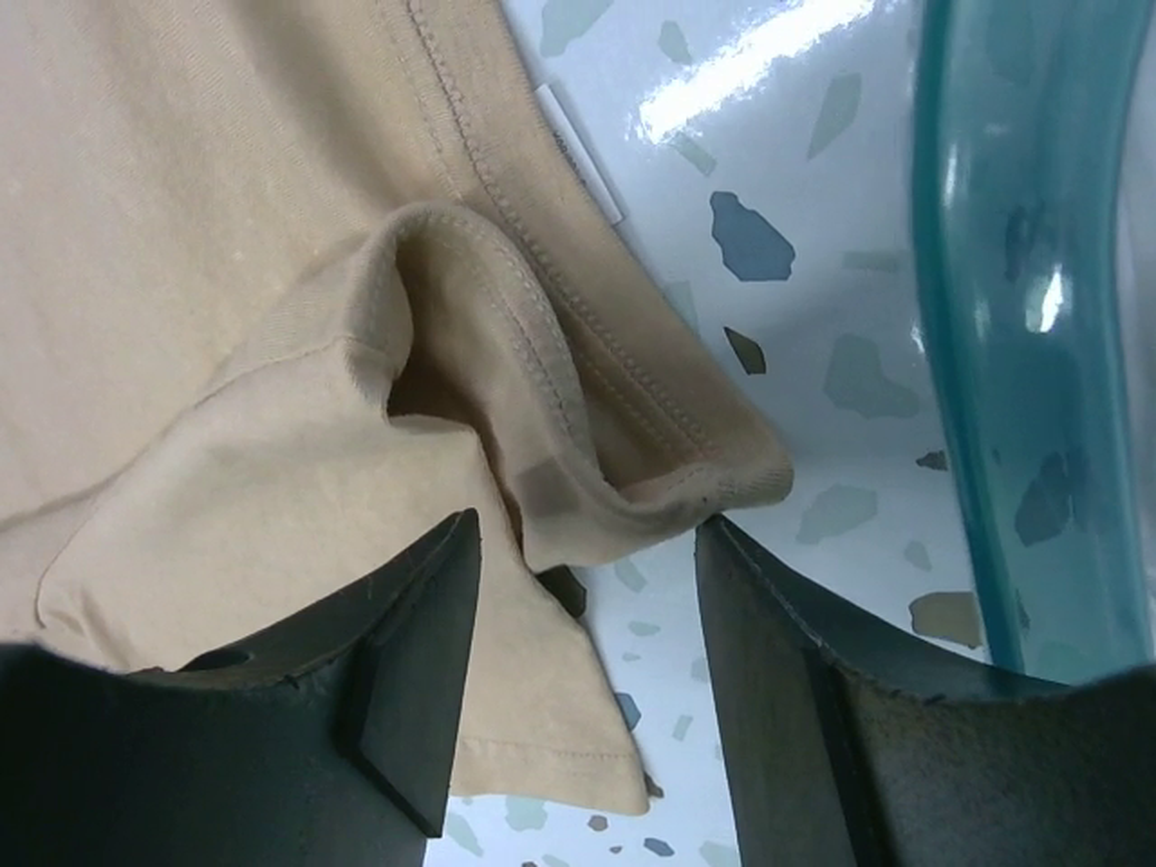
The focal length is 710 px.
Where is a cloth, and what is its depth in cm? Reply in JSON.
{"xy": [322, 306], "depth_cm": 15.0}
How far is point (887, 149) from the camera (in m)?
0.129
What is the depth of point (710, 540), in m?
0.136
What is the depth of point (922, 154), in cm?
12.8
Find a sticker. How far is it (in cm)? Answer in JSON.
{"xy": [568, 139], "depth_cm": 14.6}
